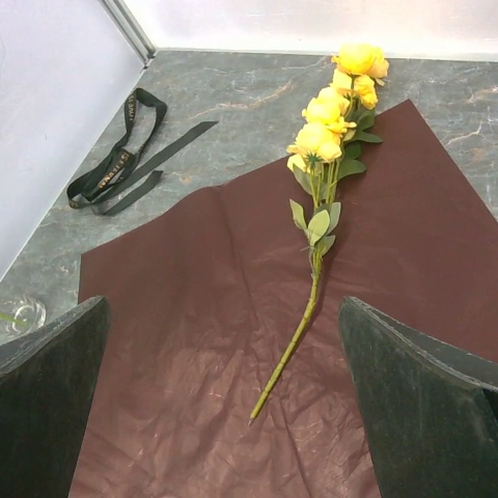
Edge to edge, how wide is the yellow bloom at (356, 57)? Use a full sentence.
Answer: Edge to edge, the yellow bloom at (356, 57) spans 4.2 cm.
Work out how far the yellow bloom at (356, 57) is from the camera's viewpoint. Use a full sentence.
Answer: The yellow bloom at (356, 57) sits 49.1 cm from the camera.
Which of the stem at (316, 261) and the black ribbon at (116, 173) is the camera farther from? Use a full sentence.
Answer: Of the stem at (316, 261) and the black ribbon at (116, 173), the one sitting further away is the black ribbon.
